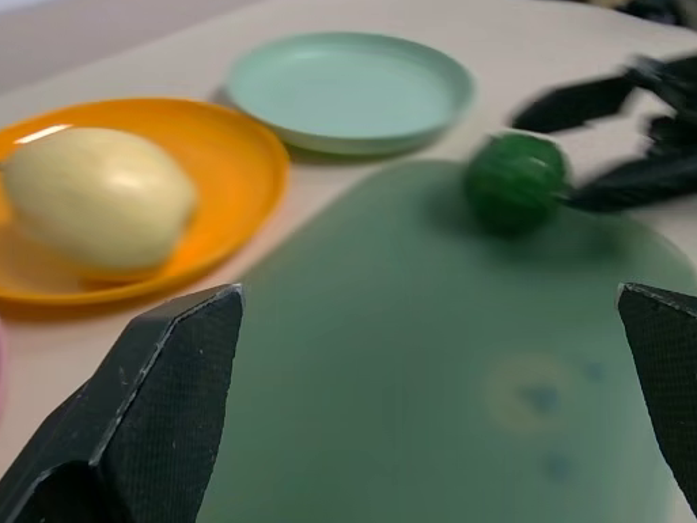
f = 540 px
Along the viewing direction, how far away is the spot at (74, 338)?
I'd estimate 249mm.

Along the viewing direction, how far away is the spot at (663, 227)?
I'd estimate 309mm.

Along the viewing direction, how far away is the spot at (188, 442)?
I'd estimate 75mm.

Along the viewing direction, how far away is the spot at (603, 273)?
I'd estimate 278mm.

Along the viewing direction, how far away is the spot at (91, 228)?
I'd estimate 242mm.

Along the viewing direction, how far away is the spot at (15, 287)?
I'd estimate 265mm.

